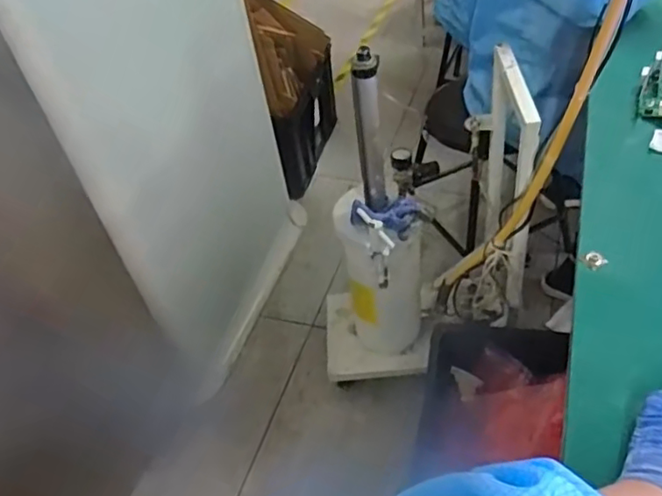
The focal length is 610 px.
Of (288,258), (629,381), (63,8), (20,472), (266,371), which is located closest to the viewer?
(629,381)

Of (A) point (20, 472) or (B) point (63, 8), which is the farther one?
(A) point (20, 472)

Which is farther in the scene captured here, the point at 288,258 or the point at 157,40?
the point at 288,258

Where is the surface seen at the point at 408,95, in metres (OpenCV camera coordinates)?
(0.341, -0.669, 2.657)

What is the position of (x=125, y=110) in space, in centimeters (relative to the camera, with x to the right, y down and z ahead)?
(-43.4, -29.3, 134.7)

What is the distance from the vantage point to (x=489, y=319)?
1469 millimetres

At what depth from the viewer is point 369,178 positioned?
1182mm

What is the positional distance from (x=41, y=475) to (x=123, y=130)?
0.752 metres

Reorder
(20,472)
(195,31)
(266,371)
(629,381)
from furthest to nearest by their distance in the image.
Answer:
(266,371) → (195,31) → (20,472) → (629,381)

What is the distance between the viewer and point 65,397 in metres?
1.394

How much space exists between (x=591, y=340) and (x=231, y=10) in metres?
1.262

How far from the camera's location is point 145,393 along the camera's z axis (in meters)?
1.520

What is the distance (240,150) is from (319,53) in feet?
2.060

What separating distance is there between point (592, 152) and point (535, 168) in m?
0.175

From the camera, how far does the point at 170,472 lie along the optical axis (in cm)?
143.9

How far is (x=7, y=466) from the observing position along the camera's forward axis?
1.296 metres

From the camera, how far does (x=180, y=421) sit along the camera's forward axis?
1.496 m

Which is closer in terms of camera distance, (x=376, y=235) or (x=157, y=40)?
(x=376, y=235)

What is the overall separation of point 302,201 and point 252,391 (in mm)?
793

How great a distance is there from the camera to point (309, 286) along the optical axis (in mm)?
1838

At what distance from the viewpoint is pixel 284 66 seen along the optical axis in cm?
194.4

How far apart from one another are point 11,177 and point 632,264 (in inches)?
41.85

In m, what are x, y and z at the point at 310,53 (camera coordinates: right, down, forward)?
(-0.065, -0.661, 2.087)
